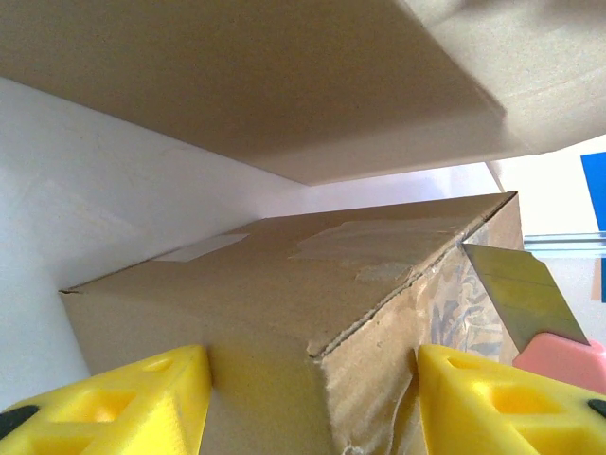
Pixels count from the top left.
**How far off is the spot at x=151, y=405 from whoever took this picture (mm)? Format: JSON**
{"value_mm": 64}

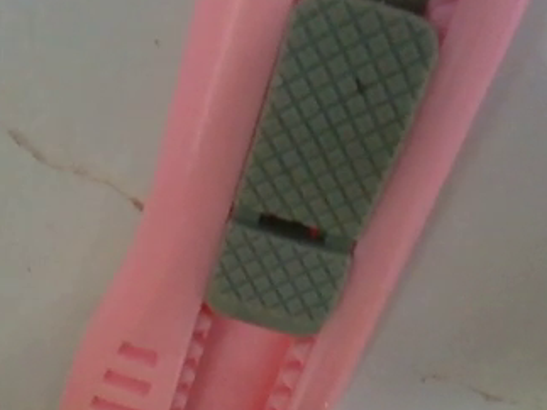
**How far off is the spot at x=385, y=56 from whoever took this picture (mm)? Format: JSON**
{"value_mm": 63}

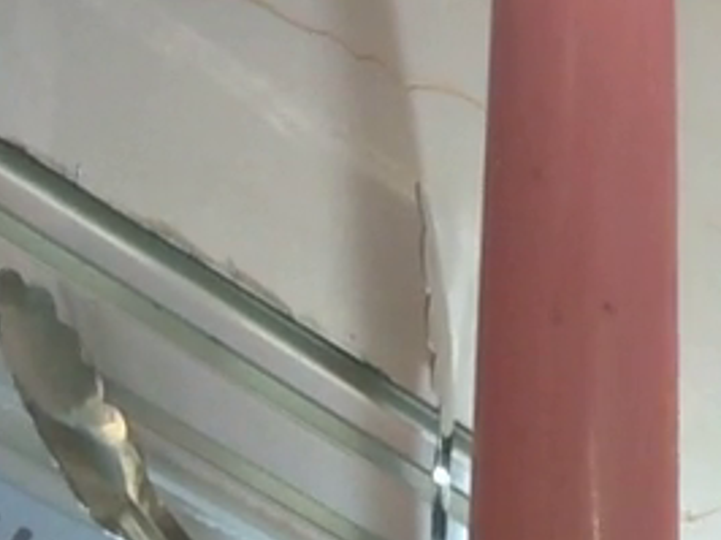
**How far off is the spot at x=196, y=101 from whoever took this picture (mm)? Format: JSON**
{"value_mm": 269}

